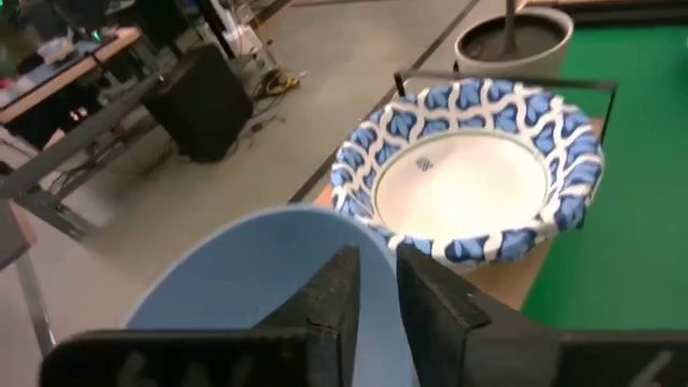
Which one is more in the foreground, the spot at <67, 173> or the spot at <267, 31>? Answer in a sentence. Answer: It looks like the spot at <67, 173> is nearer.
checking depth order, the spot at <312, 108> or the spot at <331, 290> nearer the camera? Answer in a sentence. Answer: The nearer one is the spot at <331, 290>.
I want to know how far the spot at <657, 186> is from the camera. Tell me briefly. Answer: Maybe 0.39 metres.
Estimate depth: the spot at <309, 54>. Tell me briefly. Answer: Roughly 3.01 metres.
